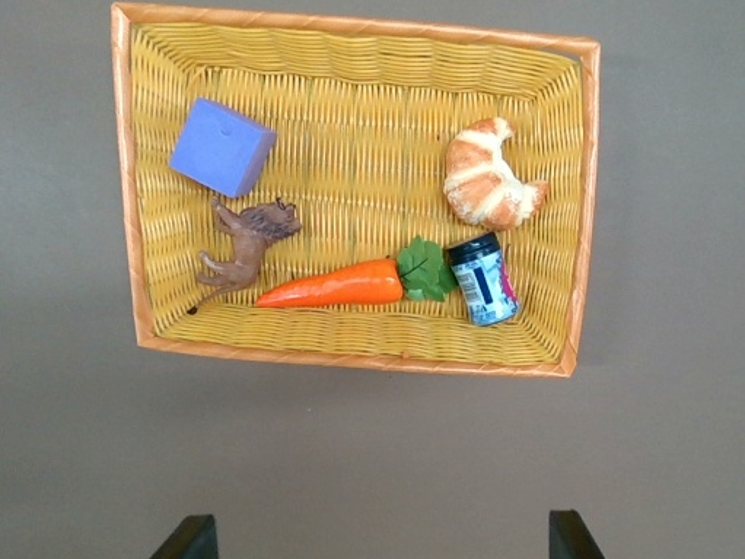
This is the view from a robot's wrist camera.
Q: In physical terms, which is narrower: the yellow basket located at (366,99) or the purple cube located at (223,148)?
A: The purple cube
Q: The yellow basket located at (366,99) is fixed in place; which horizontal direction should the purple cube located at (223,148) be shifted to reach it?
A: Right
